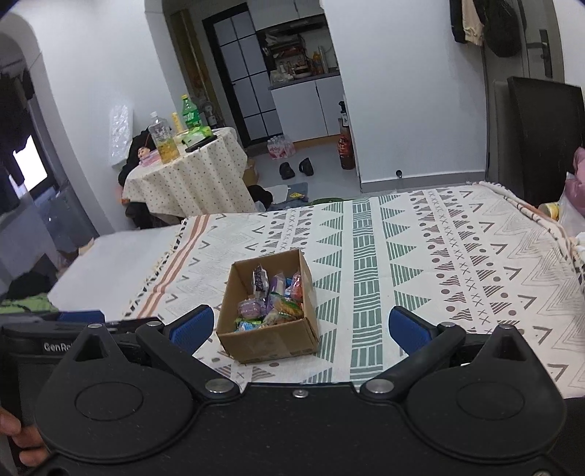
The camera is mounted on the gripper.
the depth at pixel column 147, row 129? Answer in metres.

1.576

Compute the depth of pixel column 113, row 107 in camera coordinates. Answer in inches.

57.5

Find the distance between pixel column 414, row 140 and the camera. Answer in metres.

1.537

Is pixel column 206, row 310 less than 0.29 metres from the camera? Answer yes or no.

yes

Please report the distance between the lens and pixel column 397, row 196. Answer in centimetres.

80.1

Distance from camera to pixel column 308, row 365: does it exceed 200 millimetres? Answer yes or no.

yes

